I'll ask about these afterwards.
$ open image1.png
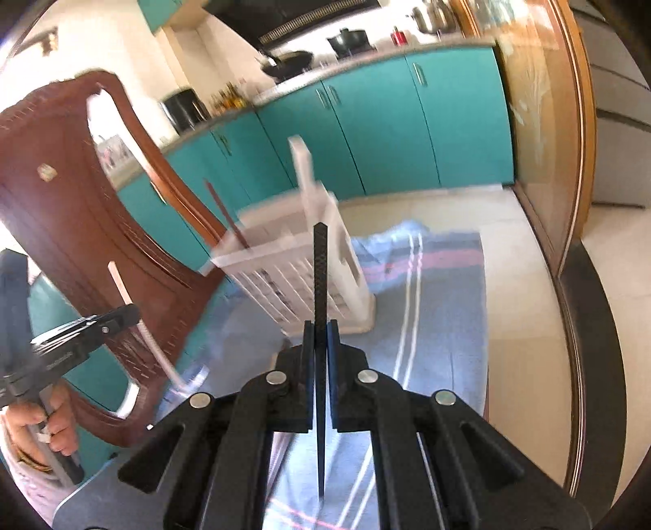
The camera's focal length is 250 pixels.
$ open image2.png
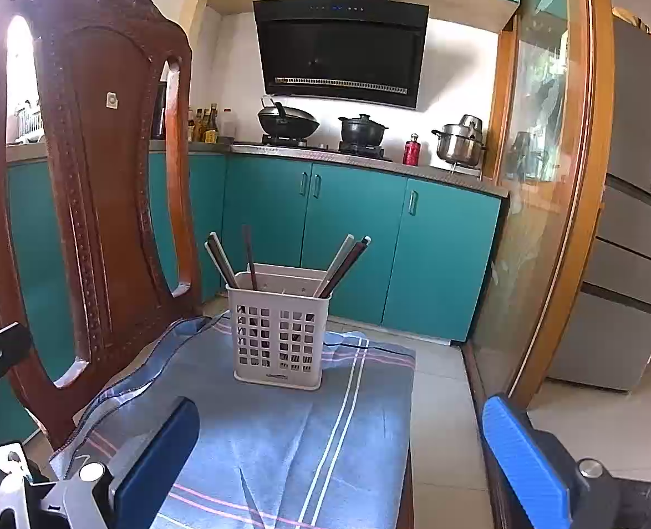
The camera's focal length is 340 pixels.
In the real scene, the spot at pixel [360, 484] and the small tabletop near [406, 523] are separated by 7 centimetres, point to point.
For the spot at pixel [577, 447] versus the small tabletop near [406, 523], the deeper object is the spot at pixel [577, 447].
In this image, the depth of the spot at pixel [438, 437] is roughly 97 centimetres.
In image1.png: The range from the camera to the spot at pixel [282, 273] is 25 centimetres.
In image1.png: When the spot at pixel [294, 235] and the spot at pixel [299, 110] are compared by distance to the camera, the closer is the spot at pixel [294, 235].
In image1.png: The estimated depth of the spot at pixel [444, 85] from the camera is 79 centimetres.
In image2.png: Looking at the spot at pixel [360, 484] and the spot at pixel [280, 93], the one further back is the spot at pixel [280, 93].
